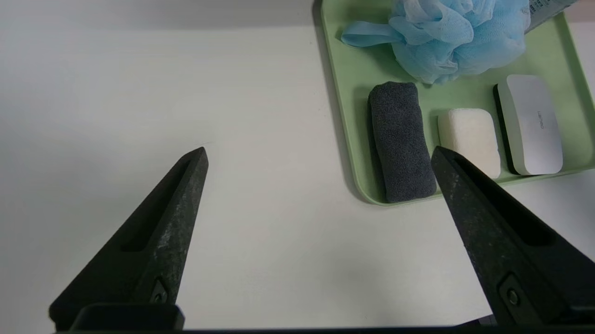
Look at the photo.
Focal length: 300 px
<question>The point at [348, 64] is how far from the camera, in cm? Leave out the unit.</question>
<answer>35.5</answer>
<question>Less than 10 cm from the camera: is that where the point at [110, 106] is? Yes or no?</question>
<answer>no</answer>
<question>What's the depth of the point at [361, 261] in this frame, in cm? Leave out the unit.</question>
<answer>31.8</answer>
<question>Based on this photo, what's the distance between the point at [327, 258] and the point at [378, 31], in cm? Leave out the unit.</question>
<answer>25.2</answer>
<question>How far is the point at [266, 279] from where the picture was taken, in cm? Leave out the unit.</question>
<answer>29.4</answer>
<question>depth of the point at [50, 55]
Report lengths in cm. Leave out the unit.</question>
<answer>28.9</answer>
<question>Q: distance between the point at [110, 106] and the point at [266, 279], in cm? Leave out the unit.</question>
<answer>22.9</answer>
